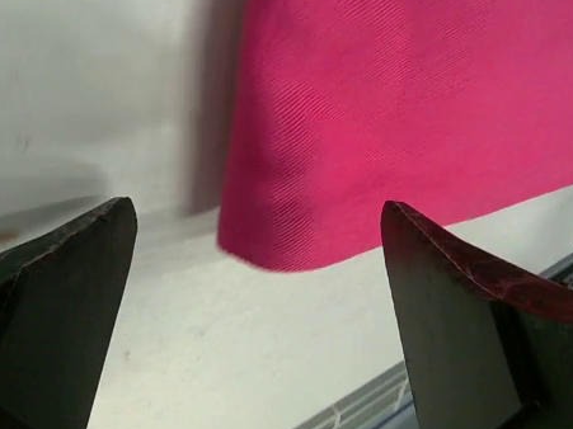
Sideways distance, fingertips to the pink fabric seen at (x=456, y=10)? Answer in centimeters. Answer: Right 7.5 cm
How far is the pink fabric in front of your fingers, counting only the gripper's forward direction? Answer in centimeters. Answer: 8.3 cm
